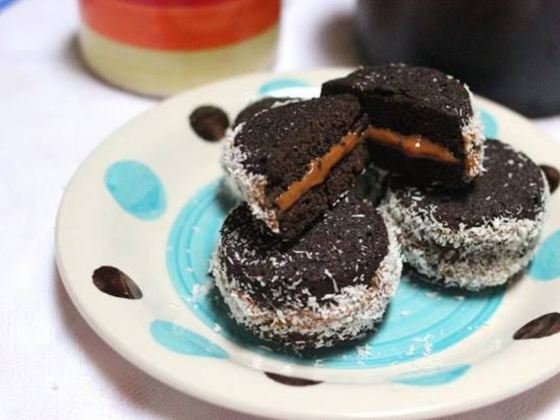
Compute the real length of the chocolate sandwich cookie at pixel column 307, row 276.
6.0 cm.
